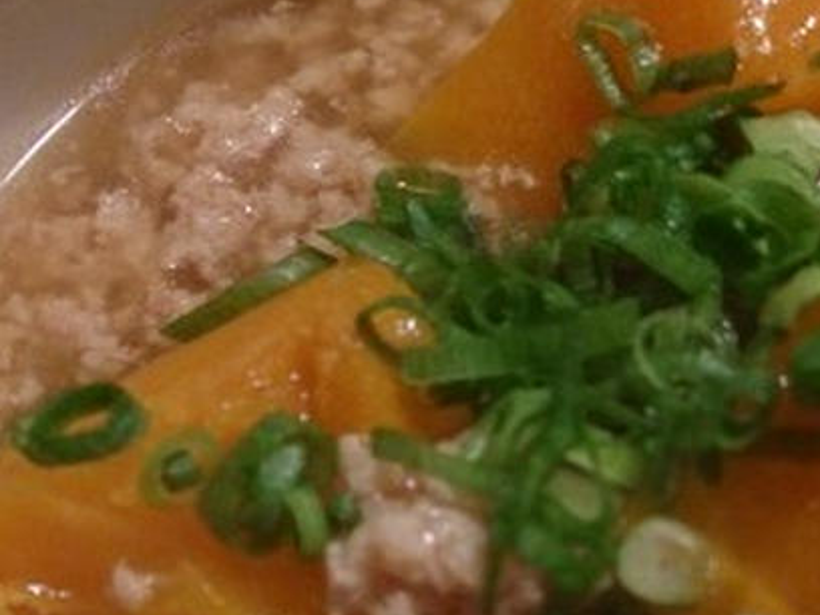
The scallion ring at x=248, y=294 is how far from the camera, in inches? 11.3 in
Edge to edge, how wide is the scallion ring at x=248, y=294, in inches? 0.1 in
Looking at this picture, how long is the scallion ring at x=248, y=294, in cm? 1.5 cm
